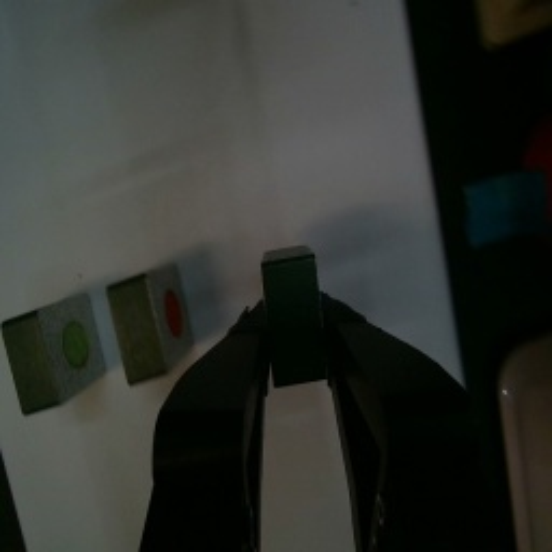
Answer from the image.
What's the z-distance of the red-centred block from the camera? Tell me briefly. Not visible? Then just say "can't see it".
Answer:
About 15.7 cm from the camera.
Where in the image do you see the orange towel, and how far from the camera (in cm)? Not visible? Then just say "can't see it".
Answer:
can't see it
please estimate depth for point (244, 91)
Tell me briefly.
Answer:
17.7 cm, roughly.
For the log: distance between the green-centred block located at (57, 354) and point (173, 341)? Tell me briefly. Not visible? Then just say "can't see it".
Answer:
Roughly 5.9 cm.
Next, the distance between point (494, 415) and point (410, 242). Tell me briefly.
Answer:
The distance is about 8.3 cm.
